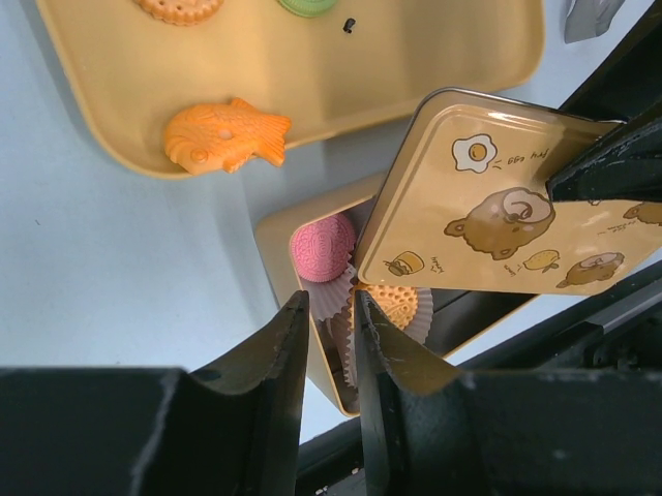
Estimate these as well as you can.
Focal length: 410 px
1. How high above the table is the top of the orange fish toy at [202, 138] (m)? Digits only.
0.028
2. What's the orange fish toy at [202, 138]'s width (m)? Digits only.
0.033
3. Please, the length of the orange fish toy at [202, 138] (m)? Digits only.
0.061
